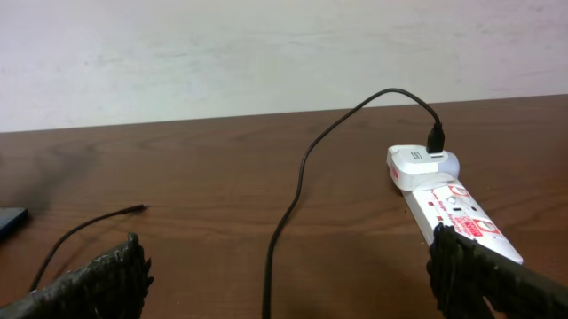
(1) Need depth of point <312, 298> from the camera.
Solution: 0.256 m.
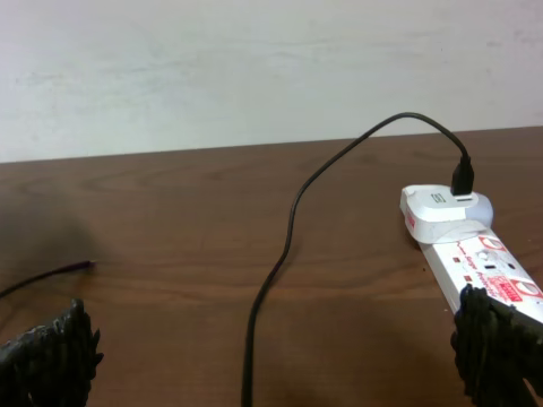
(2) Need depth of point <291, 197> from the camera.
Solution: 0.469 m.
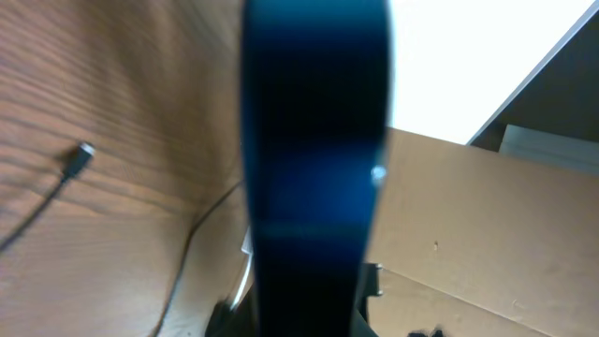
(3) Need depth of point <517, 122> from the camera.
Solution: 0.727 m.
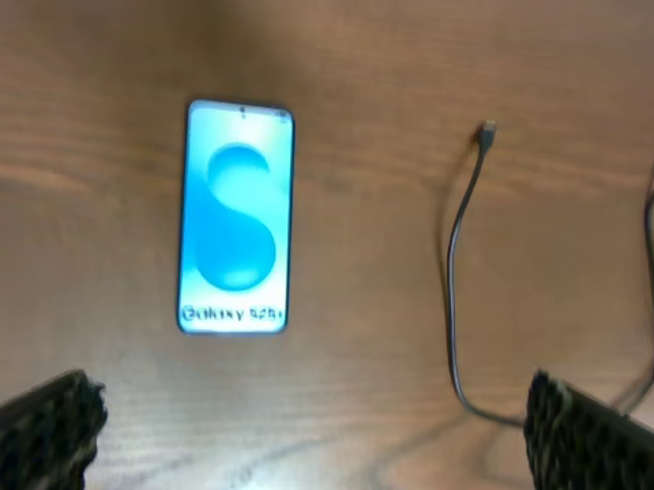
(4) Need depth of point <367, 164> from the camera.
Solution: 0.344 m.
